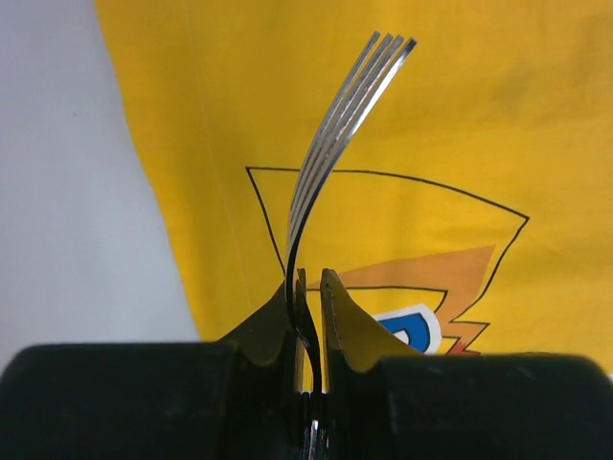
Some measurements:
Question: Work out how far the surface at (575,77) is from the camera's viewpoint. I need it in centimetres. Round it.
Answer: 19 centimetres

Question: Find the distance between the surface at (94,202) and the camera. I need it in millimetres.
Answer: 234 millimetres

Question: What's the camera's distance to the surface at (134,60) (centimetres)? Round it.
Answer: 19 centimetres

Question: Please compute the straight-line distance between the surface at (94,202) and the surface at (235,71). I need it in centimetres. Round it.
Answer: 12 centimetres

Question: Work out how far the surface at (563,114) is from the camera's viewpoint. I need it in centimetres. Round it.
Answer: 20 centimetres

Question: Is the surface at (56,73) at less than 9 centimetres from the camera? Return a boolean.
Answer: False

